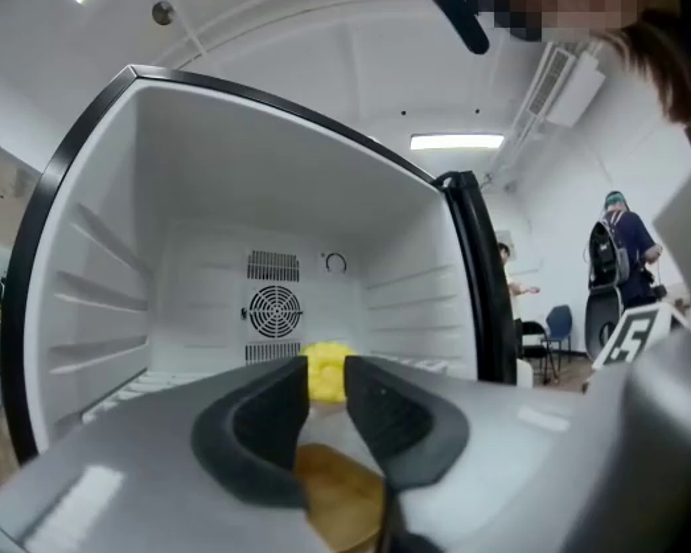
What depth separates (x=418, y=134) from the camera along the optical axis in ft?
6.511

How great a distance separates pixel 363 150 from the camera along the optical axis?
18.7 cm

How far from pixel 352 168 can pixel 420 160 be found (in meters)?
3.443

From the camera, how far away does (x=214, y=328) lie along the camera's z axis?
0.805ft

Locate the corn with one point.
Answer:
(327,367)

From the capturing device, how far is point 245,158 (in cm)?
16.7

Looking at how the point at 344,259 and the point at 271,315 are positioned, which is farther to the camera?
the point at 344,259

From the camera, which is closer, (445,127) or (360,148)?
(360,148)

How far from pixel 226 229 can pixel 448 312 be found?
354mm

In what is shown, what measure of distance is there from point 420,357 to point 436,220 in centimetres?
20.6

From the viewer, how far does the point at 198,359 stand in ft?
0.737

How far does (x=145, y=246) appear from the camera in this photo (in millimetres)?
155

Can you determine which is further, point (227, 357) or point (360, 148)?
point (227, 357)

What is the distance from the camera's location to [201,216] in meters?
0.248

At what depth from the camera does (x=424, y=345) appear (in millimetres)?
285

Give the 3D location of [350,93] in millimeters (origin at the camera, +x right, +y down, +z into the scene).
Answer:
(120, -2134, 1791)

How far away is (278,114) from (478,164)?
4.180 metres

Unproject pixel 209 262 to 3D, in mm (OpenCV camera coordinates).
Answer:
(-202, -18, 256)
